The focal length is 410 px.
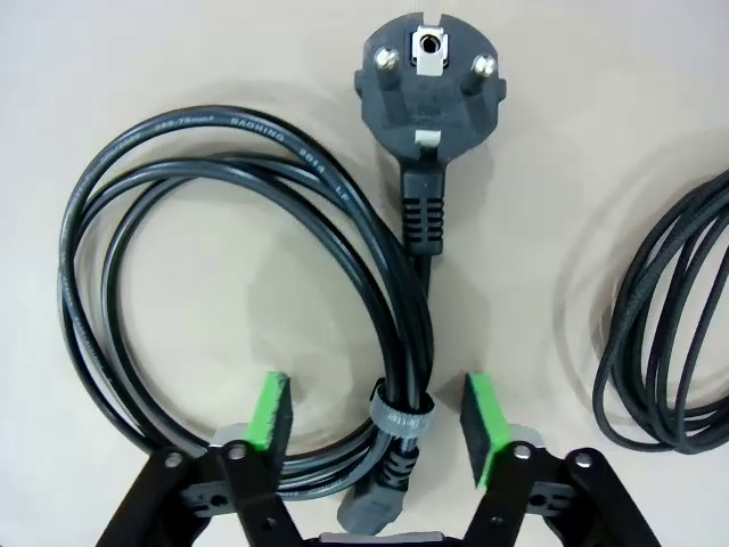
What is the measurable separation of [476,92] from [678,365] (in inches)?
5.85

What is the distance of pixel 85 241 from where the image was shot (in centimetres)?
14.1

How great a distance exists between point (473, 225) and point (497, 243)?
1.0cm

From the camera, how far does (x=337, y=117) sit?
0.120 m

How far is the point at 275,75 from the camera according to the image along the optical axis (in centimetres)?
11.6

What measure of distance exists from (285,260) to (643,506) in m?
0.234

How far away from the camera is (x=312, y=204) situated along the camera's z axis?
0.129 meters

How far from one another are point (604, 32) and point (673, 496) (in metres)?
0.243

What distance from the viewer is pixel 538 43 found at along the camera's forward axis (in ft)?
0.348

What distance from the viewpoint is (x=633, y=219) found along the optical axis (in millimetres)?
122

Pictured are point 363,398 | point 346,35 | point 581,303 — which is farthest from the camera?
point 363,398

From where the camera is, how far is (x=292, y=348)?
150mm

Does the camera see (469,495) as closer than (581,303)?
No

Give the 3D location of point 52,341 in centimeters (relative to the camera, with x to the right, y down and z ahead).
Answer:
(-15.6, 2.9, 16.2)

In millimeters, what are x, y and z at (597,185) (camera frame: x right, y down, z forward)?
(77, -33, 120)

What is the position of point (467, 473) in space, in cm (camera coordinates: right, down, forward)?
(4.5, 8.5, 16.7)

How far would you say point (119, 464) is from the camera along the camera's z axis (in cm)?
18.8

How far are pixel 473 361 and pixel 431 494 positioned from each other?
0.244ft

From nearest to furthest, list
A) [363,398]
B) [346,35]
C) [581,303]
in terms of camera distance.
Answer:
[346,35], [581,303], [363,398]

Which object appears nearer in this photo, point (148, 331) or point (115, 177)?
point (115, 177)

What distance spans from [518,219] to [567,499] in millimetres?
86

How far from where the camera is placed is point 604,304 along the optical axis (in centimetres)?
13.4
